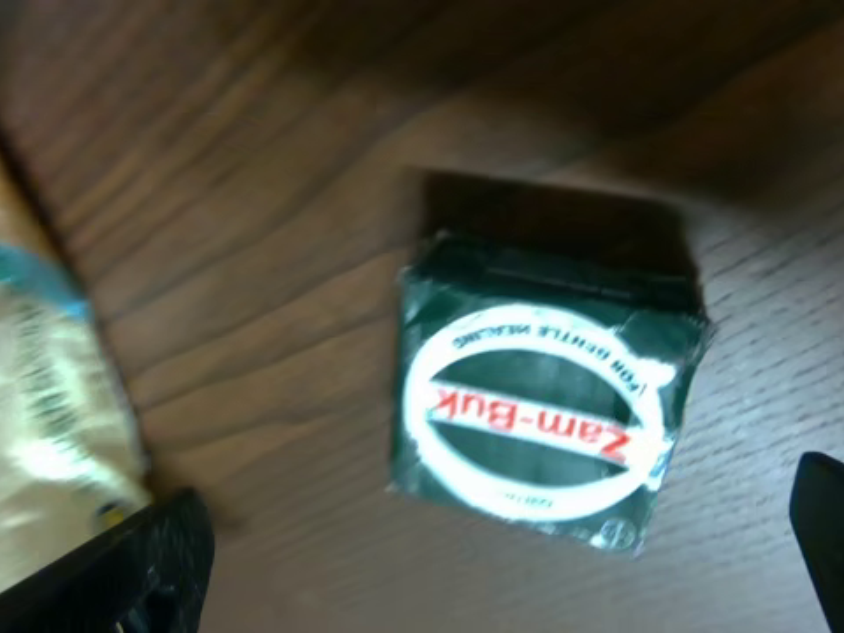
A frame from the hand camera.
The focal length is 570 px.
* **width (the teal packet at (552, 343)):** 6.0 centimetres
